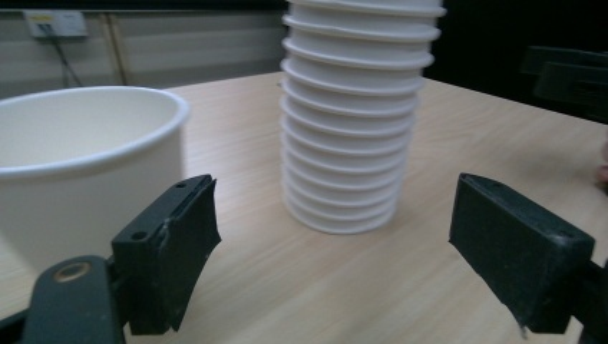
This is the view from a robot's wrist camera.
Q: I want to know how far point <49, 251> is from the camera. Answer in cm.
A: 11.5
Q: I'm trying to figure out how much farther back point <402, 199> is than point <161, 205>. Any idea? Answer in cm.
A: 17.1
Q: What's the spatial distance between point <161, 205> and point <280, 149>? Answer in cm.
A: 23.9
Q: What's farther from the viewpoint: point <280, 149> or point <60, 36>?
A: point <60, 36>
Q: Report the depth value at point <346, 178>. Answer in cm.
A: 19.0
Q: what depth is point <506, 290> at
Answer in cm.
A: 7.5
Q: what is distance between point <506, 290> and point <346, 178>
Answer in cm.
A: 12.0
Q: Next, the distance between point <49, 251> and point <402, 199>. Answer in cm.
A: 21.8
